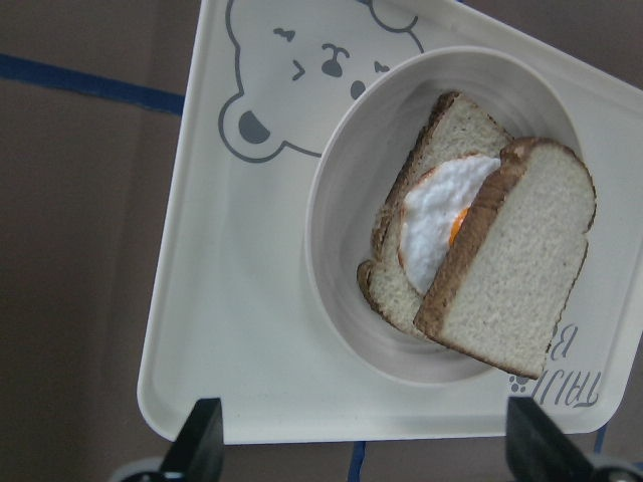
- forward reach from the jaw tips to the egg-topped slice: 0.10 meters
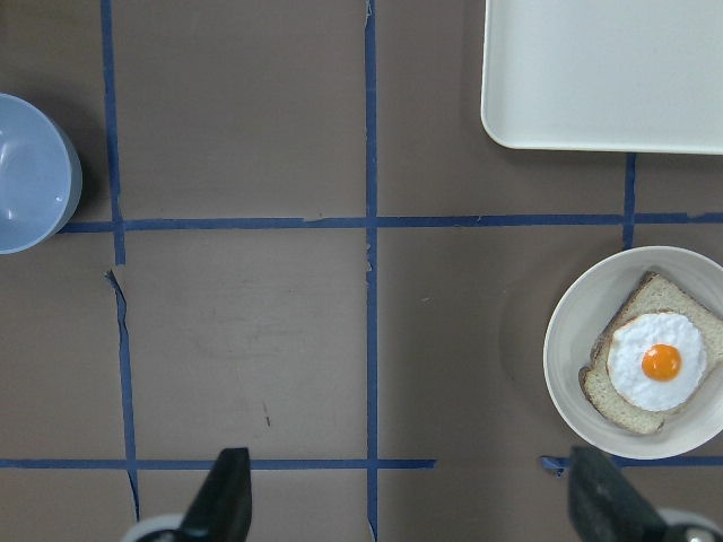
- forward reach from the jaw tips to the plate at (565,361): 0.33 meters
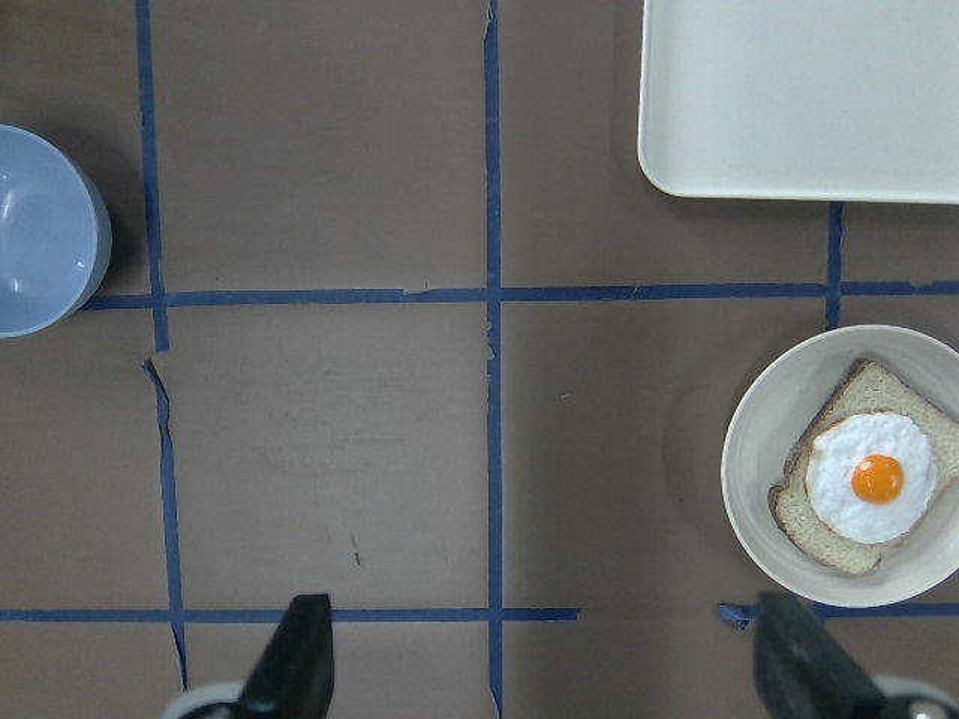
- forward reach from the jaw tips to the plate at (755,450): 0.33 meters
